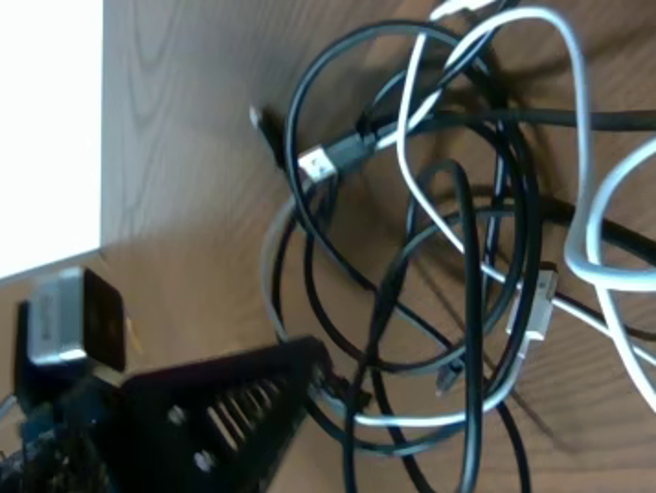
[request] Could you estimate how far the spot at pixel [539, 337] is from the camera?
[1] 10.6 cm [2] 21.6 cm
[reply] 2
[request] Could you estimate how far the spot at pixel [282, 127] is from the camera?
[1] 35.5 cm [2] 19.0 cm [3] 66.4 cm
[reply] 1
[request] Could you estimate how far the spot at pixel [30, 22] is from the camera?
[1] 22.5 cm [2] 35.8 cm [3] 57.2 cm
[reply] 3
